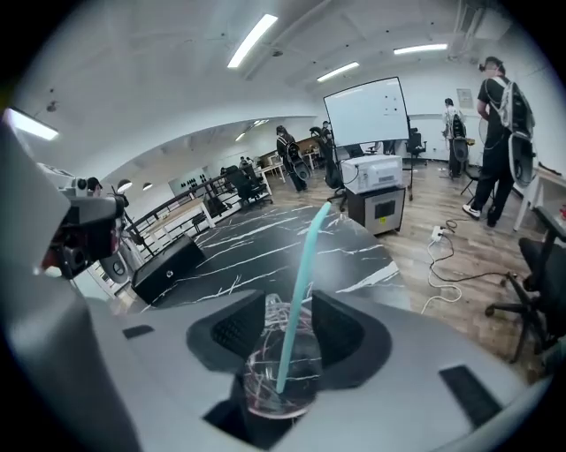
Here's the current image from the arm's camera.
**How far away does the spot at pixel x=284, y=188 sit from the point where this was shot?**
Approx. 4.03 m

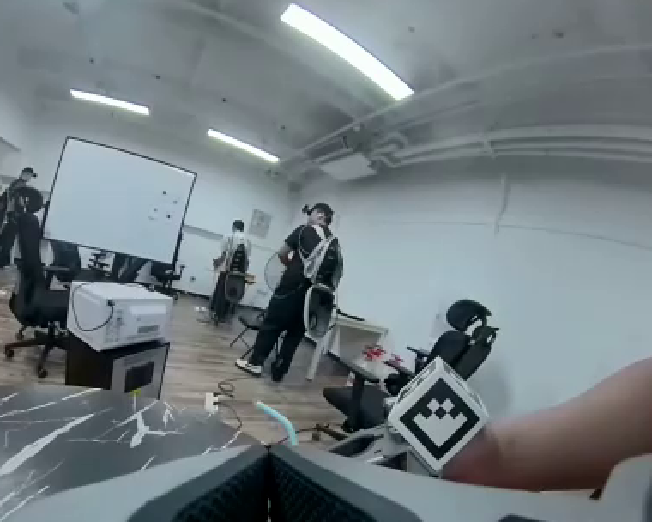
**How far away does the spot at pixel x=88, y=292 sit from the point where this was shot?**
Approx. 0.80 m

